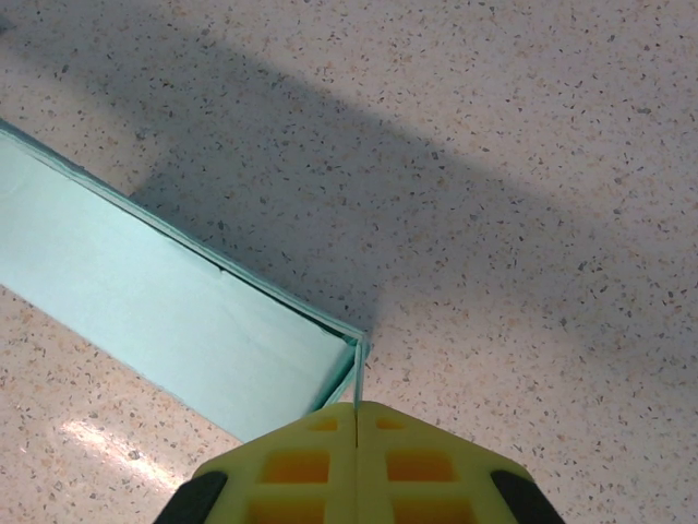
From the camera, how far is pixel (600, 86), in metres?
0.239 metres
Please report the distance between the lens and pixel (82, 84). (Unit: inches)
9.8 inches
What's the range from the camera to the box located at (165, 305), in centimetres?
12.1 centimetres
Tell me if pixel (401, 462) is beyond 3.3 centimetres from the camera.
yes
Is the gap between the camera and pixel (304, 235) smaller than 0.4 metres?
yes
